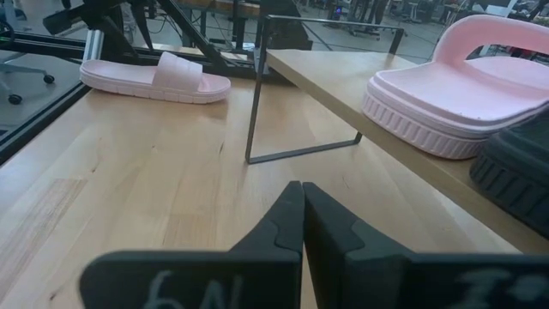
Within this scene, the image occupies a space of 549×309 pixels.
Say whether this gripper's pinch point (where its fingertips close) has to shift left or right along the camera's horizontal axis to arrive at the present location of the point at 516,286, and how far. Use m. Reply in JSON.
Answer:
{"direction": "right", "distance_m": 0.021}

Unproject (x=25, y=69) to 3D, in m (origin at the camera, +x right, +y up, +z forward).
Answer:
(-1.836, 0.632, 2.042)

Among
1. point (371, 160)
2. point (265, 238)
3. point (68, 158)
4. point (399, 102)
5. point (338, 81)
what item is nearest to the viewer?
point (265, 238)

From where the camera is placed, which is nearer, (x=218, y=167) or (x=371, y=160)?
(x=218, y=167)

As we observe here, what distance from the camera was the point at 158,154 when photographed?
35.0 centimetres

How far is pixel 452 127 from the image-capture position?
0.14 m

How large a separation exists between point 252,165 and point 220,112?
0.485 ft

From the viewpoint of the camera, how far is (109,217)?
0.861ft

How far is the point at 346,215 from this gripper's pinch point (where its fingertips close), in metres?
0.03

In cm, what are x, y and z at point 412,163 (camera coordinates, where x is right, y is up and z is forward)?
(7.9, -0.4, 15.9)

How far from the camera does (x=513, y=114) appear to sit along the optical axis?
151 mm

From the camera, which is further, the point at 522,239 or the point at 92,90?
the point at 92,90

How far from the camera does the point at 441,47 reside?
0.25m

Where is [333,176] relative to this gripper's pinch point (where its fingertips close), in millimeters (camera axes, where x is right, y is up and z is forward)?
(68, -9, 266)

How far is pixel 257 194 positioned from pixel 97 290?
0.949ft

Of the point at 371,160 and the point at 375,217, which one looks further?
the point at 371,160

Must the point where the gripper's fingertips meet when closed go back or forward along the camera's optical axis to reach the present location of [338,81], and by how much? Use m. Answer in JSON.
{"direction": "forward", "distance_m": 0.123}

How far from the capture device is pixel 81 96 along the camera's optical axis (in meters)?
0.44

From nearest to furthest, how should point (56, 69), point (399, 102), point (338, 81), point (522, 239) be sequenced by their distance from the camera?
point (522, 239) → point (399, 102) → point (338, 81) → point (56, 69)

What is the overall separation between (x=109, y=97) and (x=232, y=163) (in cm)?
25.6

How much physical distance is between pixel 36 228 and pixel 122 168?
9.8 cm

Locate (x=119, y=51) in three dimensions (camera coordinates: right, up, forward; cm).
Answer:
(-31.2, 20.9, 55.9)

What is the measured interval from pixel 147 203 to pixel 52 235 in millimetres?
79

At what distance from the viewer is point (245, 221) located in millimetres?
288

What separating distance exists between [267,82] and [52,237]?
1.553 ft

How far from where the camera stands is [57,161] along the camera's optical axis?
31.1 centimetres

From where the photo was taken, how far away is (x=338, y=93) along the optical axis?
0.681 ft
